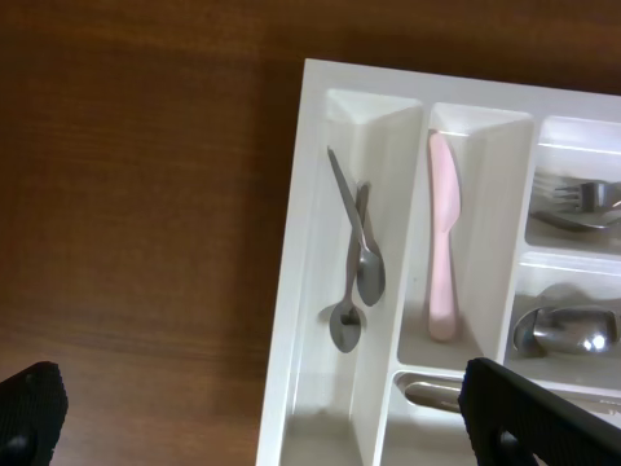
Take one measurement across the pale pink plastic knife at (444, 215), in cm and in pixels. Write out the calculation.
True span ~ 17.2 cm
Opposite edges: (444, 137), (444, 341)
Span in the image = 341 - 137 = 204 px
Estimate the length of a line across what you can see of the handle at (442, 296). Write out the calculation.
True span ~ 9.3 cm
Opposite edges: (442, 232), (442, 341)
Span in the image = 341 - 232 = 109 px
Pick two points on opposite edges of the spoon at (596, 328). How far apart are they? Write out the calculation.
True span ~ 3.8 cm
Opposite edges: (595, 305), (597, 352)
Span in the image = sqrt((597 - 595)**2 + (352 - 305)**2) = 47 px
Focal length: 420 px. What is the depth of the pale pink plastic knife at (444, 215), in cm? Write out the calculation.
Distance = focal length * true span / span in the image = 420 * 17.2 / 204 = 35.4 cm
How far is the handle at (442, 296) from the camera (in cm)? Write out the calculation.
Distance = focal length * true span / span in the image = 420 * 9.3 / 109 = 35.8 cm
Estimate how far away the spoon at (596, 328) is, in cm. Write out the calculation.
Distance = focal length * true span / span in the image = 420 * 3.8 / 47 = 34.0 cm
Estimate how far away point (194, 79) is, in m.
0.355
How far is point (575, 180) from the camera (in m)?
0.347
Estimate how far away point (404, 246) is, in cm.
31.8
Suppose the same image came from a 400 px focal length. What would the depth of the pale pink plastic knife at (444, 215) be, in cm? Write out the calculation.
Distance = focal length * true span / span in the image = 400 * 17.2 / 204 = 33.7 cm
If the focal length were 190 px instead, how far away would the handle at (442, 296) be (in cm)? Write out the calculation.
Distance = focal length * true span / span in the image = 190 * 9.3 / 109 = 16.2 cm
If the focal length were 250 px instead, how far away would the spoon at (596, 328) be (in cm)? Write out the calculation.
Distance = focal length * true span / span in the image = 250 * 3.8 / 47 = 20.2 cm
